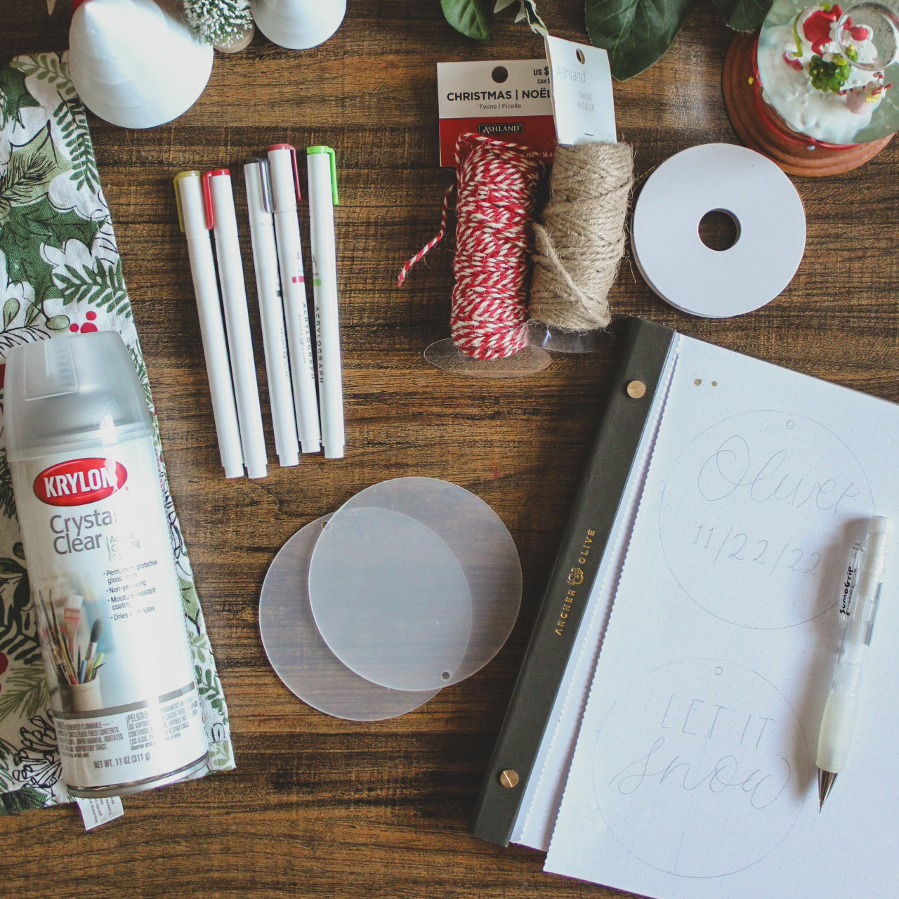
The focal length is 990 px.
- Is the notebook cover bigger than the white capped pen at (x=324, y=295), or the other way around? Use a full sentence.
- Looking at the notebook cover and the white capped pen at (x=324, y=295), the one that is larger in reality is the notebook cover.
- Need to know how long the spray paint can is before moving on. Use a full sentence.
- The length of the spray paint can is about 192 mm.
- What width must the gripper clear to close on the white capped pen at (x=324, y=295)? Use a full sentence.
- The width of the white capped pen at (x=324, y=295) is 10 mm.
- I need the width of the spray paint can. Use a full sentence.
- The span of the spray paint can from edge to edge is 61 mm.
